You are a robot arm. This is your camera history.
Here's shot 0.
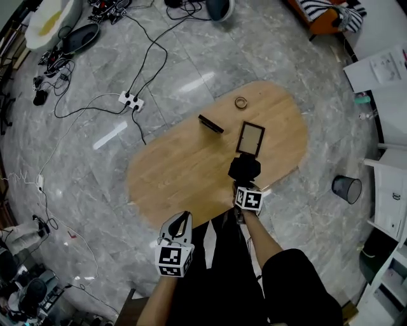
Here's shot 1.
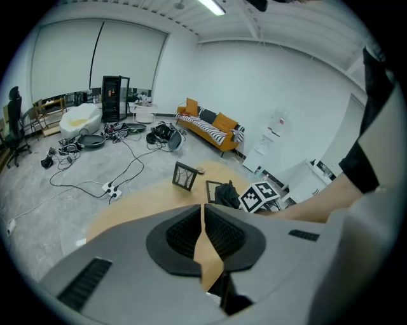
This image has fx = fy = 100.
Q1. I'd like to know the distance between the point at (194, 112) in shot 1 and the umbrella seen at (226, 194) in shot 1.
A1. 2.61 m

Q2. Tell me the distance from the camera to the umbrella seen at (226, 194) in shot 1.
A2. 0.34 m

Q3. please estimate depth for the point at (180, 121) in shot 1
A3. 2.34 m

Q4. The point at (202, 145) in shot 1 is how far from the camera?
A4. 2.03 m

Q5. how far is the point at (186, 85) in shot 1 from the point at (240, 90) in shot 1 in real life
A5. 1.78 m

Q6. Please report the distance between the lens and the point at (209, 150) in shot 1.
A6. 1.95 m

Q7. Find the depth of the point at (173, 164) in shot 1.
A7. 1.29 m

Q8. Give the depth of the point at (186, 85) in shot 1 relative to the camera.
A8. 2.59 m

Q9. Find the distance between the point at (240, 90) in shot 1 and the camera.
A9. 1.76 m

